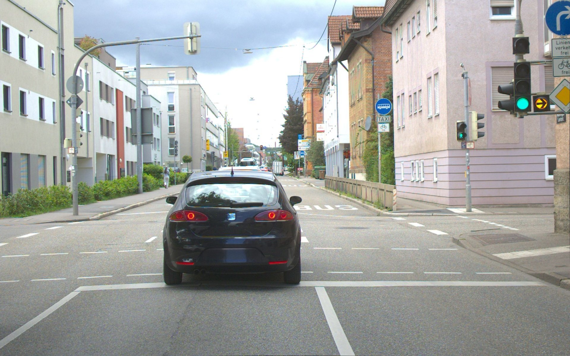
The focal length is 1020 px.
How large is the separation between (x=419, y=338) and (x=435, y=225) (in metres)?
16.4

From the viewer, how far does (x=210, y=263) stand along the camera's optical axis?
1183 centimetres

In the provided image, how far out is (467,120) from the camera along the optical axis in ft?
104

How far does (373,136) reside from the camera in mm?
57762

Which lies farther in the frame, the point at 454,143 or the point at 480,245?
the point at 454,143

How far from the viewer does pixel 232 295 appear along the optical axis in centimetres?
1190

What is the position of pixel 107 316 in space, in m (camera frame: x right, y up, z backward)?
(-1.84, -1.48, -10.64)

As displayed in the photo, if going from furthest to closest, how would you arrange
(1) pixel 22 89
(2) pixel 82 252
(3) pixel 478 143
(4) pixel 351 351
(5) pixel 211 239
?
(1) pixel 22 89
(3) pixel 478 143
(2) pixel 82 252
(5) pixel 211 239
(4) pixel 351 351

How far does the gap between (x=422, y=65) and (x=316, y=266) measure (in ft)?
79.3

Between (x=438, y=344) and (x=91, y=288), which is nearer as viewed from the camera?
(x=438, y=344)

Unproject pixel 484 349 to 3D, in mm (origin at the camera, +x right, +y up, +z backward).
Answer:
(1678, -1453, -8497)

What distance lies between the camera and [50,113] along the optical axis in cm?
5707

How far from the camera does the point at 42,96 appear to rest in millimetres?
54443

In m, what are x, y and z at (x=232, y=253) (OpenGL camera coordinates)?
(-0.59, -0.91, -11.87)

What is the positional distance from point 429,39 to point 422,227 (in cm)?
1413

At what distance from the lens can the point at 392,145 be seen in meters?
51.4

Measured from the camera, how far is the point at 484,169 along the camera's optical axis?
3174 cm

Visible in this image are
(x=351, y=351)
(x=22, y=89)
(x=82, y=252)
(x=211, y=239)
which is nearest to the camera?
(x=351, y=351)

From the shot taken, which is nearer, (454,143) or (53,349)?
(53,349)

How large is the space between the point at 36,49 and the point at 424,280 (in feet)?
141

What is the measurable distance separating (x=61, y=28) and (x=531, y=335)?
53.4m

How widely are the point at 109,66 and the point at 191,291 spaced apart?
216ft

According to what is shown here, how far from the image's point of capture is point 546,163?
104ft
